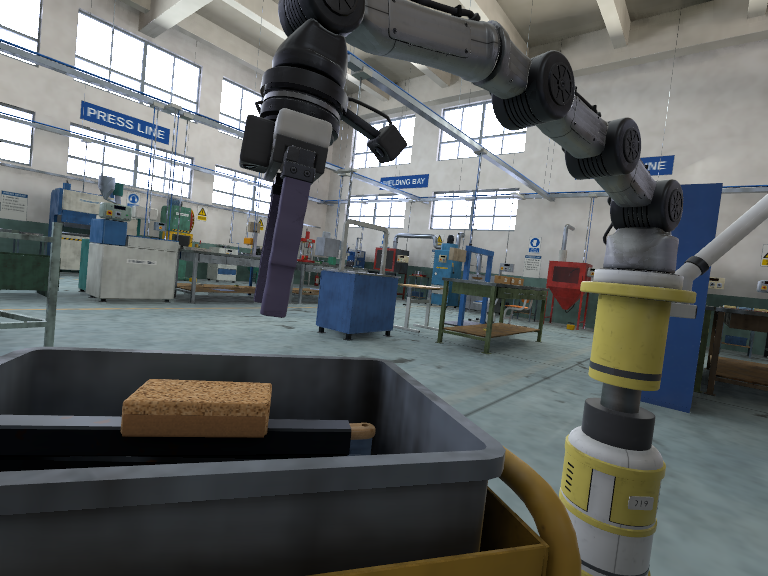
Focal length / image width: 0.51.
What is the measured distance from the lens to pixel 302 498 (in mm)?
255

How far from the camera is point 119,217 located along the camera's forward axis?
5617 mm

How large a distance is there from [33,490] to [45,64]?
24.421 ft

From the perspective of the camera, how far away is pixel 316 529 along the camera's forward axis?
25.9 centimetres

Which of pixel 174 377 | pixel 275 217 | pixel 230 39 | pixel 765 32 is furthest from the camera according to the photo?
pixel 230 39

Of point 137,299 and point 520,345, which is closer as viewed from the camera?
point 520,345

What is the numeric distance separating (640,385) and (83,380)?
801 mm

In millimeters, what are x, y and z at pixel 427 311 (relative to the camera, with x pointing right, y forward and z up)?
(697, 6479, -377)

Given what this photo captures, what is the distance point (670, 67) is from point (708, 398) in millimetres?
8615

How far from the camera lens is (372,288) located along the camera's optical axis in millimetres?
4925

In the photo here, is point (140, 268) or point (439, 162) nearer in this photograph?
point (140, 268)

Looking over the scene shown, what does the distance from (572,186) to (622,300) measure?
10.769m

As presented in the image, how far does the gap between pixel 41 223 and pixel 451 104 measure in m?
11.206

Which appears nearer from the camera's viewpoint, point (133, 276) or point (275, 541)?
point (275, 541)

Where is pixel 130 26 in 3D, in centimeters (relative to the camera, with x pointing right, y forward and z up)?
(-632.7, 1008.6, 652.7)

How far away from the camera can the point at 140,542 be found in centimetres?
22.7

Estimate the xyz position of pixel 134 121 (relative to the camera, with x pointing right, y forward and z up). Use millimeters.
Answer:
(-6406, 10375, 4275)

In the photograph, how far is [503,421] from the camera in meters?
2.525

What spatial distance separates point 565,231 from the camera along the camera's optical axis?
965.3 cm

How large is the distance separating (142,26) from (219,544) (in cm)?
1324.3

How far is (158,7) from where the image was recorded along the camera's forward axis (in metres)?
9.484

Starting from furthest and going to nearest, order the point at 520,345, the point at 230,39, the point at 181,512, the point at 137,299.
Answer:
the point at 230,39 > the point at 137,299 > the point at 520,345 > the point at 181,512

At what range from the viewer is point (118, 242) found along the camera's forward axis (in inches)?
223.80
